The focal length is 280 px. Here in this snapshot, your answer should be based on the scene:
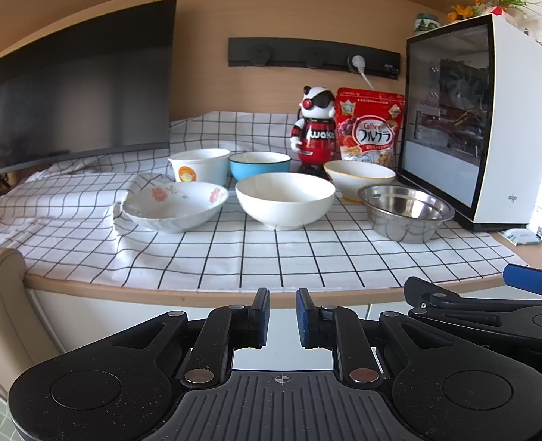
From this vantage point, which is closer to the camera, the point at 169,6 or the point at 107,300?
the point at 107,300

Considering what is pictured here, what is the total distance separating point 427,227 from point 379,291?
0.154 metres

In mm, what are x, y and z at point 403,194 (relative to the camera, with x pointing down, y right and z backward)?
(-49, 244, -476)

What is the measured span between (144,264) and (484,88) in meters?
0.634

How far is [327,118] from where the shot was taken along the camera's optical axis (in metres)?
0.615

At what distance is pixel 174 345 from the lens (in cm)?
7.6

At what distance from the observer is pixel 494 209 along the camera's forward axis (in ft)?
1.371

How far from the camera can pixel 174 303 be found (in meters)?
0.285

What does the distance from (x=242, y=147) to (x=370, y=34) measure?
1.563 ft

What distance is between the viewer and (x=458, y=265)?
0.338 metres

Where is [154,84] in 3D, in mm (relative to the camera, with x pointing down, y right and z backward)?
(-320, -275, -563)

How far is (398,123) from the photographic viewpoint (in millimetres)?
656

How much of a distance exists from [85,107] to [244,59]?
0.428 meters

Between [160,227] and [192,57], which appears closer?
[160,227]

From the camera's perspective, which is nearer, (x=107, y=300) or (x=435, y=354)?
(x=435, y=354)

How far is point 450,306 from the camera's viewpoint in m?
0.133

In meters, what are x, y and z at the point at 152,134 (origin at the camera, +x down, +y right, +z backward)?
(-0.204, -0.283, -0.603)

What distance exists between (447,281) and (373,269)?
10.6 cm

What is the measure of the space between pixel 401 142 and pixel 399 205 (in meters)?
0.332

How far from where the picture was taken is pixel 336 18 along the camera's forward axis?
58.8 centimetres

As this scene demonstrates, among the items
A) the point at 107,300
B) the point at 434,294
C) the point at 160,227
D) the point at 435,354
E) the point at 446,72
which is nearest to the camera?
the point at 435,354

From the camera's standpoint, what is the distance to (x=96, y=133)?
1.918 feet

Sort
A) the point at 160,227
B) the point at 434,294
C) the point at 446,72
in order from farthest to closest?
1. the point at 446,72
2. the point at 160,227
3. the point at 434,294
